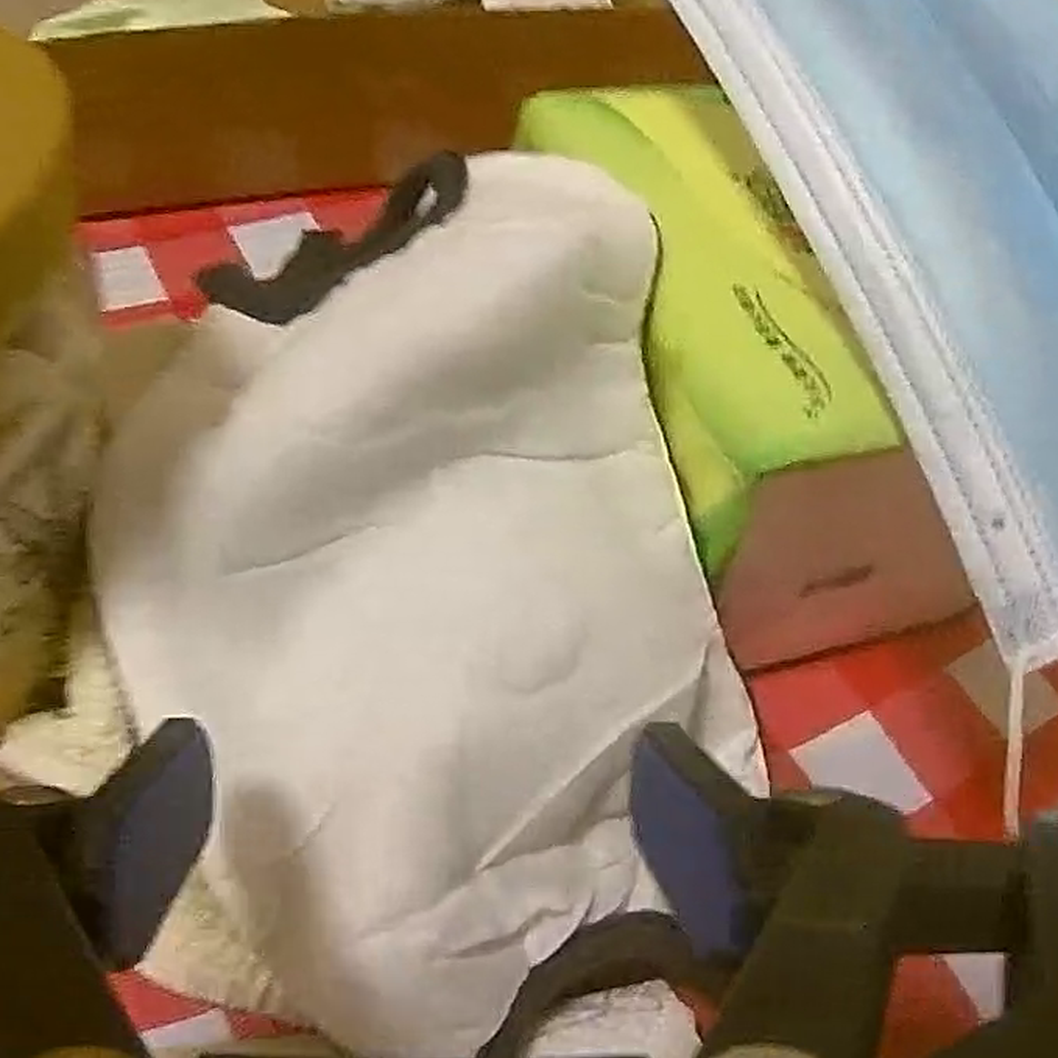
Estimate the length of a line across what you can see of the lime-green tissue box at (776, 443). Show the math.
Actual size: about 13.6 cm
Endpoints: (627, 90), (860, 641)
Size in the image = sqrt((860 - 627)^2 + (641 - 90)^2) = 598 px
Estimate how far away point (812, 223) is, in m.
0.20
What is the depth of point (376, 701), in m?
0.17
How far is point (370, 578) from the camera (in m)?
0.18
